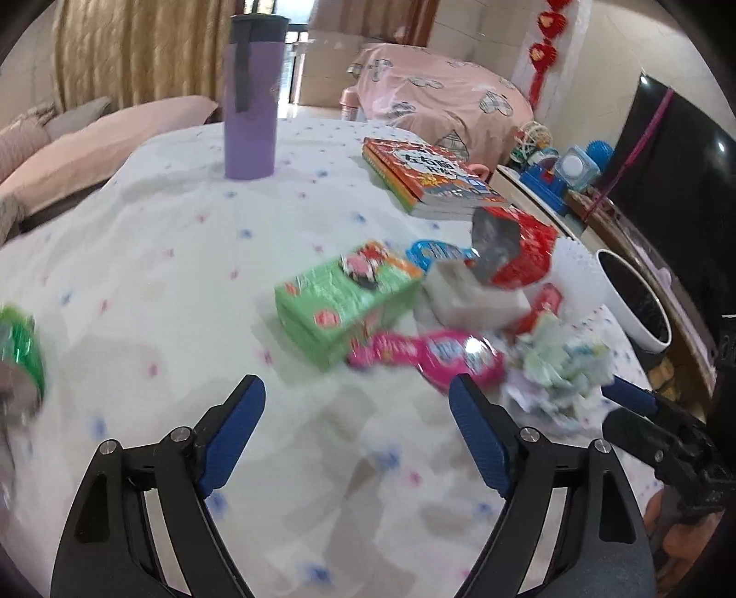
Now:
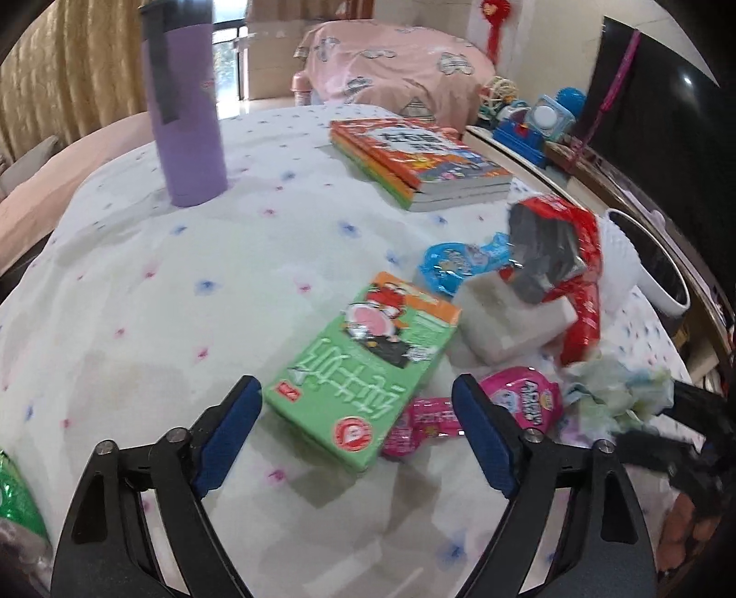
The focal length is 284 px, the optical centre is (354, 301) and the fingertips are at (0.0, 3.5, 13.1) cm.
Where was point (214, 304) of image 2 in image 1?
[250, 246]
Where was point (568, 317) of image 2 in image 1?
[521, 305]
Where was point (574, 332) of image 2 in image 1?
[526, 320]
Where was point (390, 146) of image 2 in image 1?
[407, 164]
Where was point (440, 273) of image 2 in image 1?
[420, 256]
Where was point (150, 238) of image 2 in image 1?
[204, 195]
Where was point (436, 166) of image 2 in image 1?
[440, 185]
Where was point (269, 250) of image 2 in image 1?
[298, 220]
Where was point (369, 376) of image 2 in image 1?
[348, 293]
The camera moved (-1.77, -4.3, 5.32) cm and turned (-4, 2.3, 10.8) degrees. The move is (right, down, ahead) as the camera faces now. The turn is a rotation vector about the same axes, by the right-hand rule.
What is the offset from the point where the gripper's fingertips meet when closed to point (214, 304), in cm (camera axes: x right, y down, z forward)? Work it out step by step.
In image 1: (250, 246)
Lens distortion: too large to triangulate
Depth: about 15.2 cm
Right of the camera: about -8.2 cm
Down from the camera: about 0.2 cm
Offset = (right, down, depth) - fingertips = (-8.2, 0.2, 15.2) - (0.0, 3.5, 13.1) = (-8.2, -3.3, 2.1) cm
Between the fingers? no
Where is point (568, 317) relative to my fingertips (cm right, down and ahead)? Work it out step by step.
In image 1: (521, 305)
Lens distortion: too large to triangulate
Depth: about 14.2 cm
Right of the camera: about 13.6 cm
Down from the camera: about 1.0 cm
Offset = (right, down, depth) - fingertips = (13.6, 1.0, 14.2) - (0.0, 3.5, 13.1) = (13.6, -2.5, 1.1) cm
Between the fingers? no
